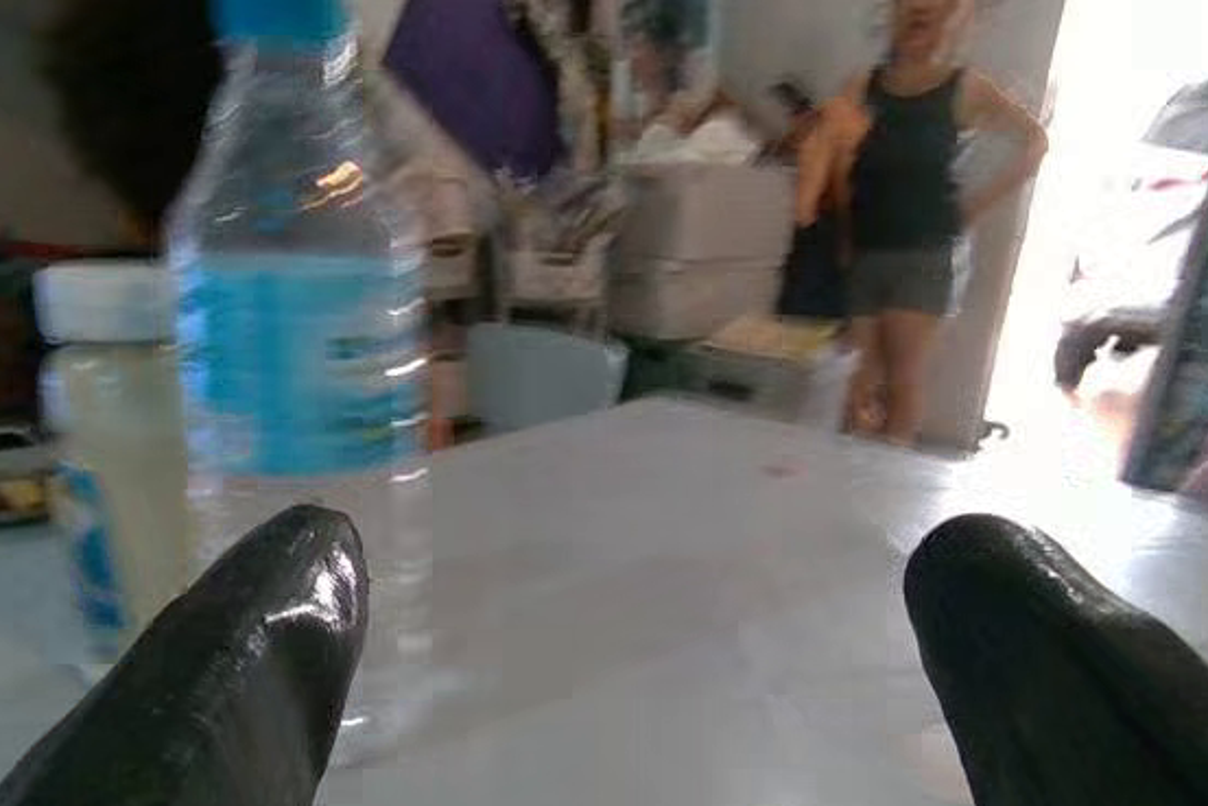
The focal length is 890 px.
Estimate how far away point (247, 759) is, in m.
0.068
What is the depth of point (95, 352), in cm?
26.4
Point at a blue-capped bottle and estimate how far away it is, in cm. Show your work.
Pixel: (298, 261)
Endpoints: (181, 372), (424, 365)
Apparent span = sqrt((424 - 181)^2 + (372 - 365)^2) = 243 px
Physical span ≈ 6.5 cm
Distance = focal length * physical span / apparent span = 890 * 6.5 / 243 = 23.8 cm
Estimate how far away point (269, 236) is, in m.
0.220
